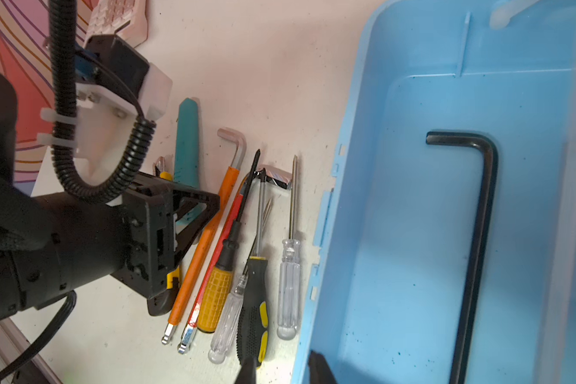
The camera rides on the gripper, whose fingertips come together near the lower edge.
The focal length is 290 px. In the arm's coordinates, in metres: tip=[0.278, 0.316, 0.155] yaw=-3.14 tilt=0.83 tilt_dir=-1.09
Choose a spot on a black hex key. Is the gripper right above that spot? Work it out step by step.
Black hex key: pixel (477, 239)
Spot straight below the gripper: (361, 321)
Error right in the image ≈ 0.079 m
Error up in the image ≈ 0.051 m
Image right, in the arm's axes = (cos(yaw), sin(yaw)) = (cos(-3.14), sin(-3.14)) = (-1.000, -0.002)
Image up, in the arm's axes = (-sin(yaw), cos(yaw)) = (0.002, -1.000)
Move = error right × image right + error up × image up = 0.079 × (-1.000, -0.002) + 0.051 × (0.002, -1.000) = (-0.079, -0.051) m
New position = tip + move = (0.278, 0.316) + (-0.079, -0.051) = (0.199, 0.265) m
Distance to move = √((-0.079)² + (-0.051)²) = 0.094 m
Lined up (within 0.02 m)? 0.094 ≥ 0.02, so no
